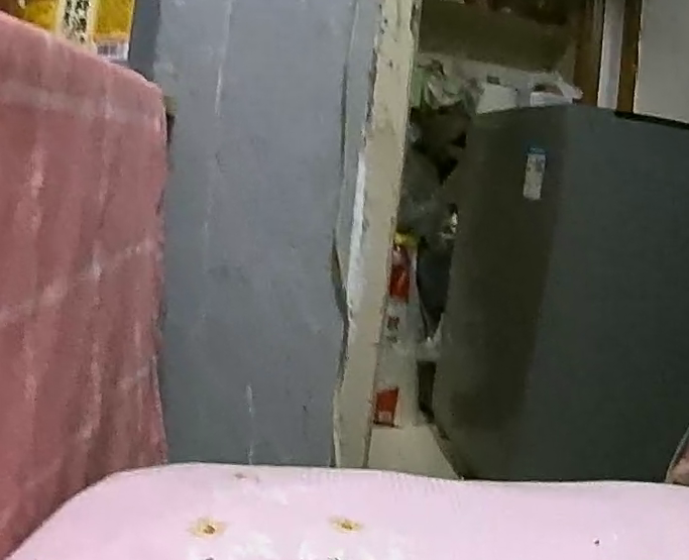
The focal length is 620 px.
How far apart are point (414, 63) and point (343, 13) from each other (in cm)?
9.5

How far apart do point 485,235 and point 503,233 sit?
9.1cm

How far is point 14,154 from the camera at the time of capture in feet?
0.849

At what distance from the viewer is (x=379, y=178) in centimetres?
67.7

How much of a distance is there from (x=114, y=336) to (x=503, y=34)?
72.20 inches

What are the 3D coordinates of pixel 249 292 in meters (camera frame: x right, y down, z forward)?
(-0.103, 0.012, 0.675)

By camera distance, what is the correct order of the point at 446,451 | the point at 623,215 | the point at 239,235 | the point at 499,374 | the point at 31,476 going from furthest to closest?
the point at 446,451 > the point at 499,374 > the point at 623,215 > the point at 239,235 > the point at 31,476

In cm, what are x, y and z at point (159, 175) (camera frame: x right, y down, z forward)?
(-16.7, -10.1, 54.8)

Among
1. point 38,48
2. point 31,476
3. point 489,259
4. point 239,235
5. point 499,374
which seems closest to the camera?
point 38,48

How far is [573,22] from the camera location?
1.883 m

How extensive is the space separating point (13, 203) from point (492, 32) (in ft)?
6.321

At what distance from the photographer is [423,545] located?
0.279 meters

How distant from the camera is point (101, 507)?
0.280 metres

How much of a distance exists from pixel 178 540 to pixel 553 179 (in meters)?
0.983

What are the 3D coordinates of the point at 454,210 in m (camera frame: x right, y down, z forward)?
(0.288, -0.189, 1.620)

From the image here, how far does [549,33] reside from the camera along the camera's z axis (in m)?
1.905

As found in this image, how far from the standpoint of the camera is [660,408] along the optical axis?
1151 millimetres

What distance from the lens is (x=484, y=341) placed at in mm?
1324

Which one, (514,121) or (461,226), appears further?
(461,226)

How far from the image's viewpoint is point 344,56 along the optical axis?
0.646 meters

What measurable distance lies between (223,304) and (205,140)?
180 mm

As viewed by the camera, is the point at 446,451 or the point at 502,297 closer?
the point at 502,297

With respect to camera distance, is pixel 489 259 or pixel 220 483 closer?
pixel 220 483
